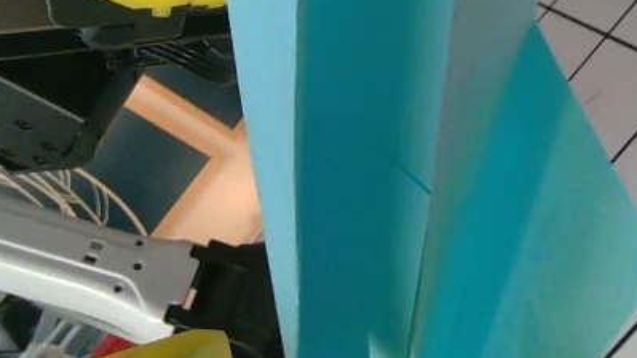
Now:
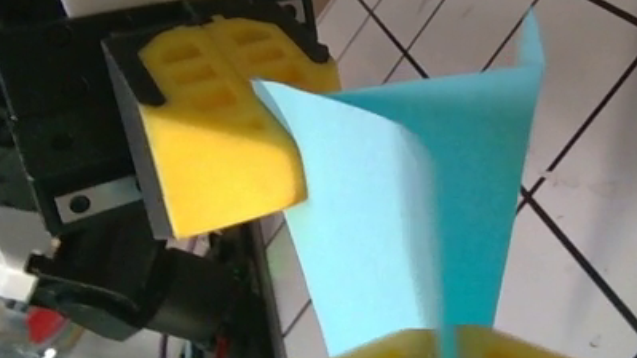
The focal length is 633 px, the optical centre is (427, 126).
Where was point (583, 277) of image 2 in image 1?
out of view
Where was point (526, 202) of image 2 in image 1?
out of view
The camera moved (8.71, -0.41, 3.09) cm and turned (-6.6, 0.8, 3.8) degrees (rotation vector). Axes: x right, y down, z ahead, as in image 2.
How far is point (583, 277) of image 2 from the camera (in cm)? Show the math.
Same point in image 1: out of view, so can't triangulate
Depth ≈ 26.9 cm
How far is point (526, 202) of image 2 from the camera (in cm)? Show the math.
Same point in image 1: out of view, so can't triangulate
Depth ≈ 31.4 cm
